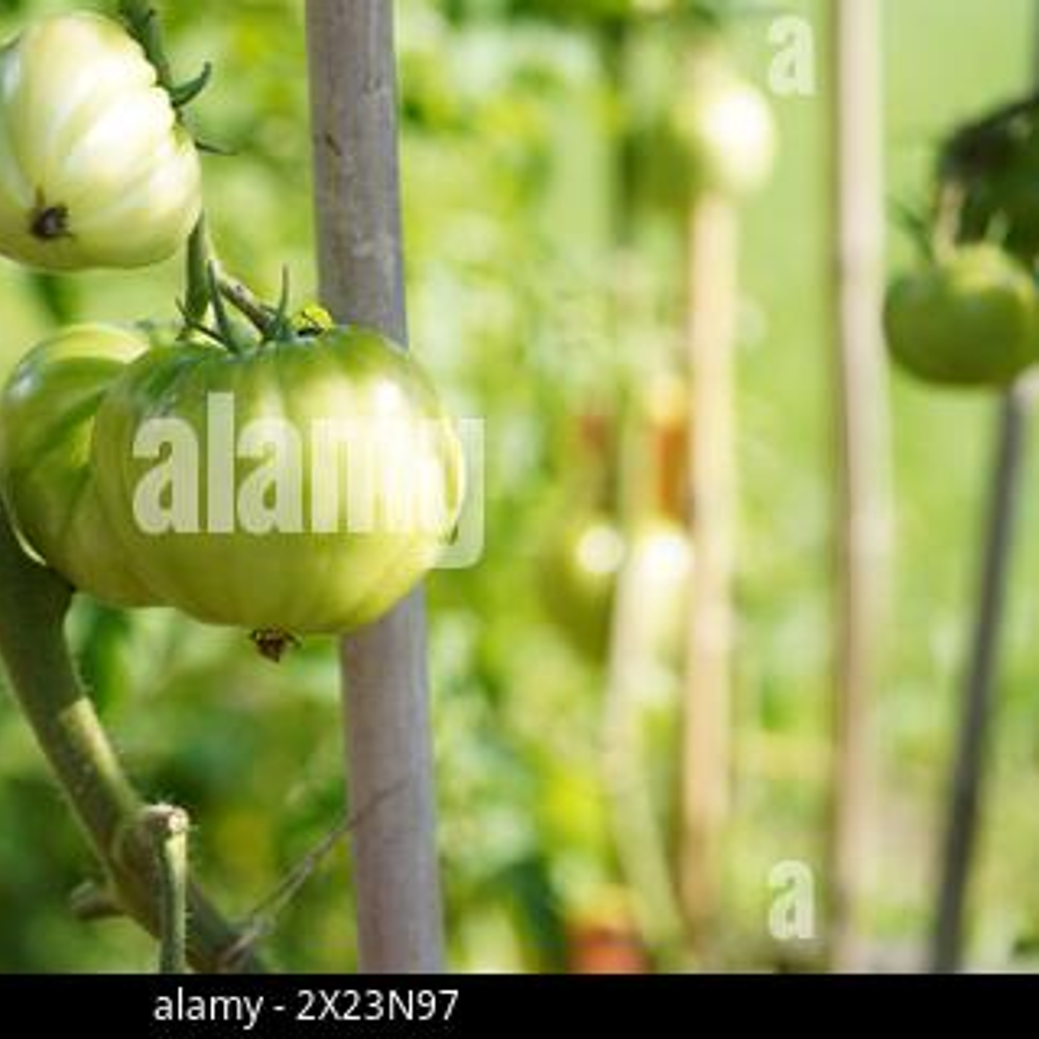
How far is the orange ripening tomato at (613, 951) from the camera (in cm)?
193.2
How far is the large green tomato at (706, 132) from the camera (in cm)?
190.1
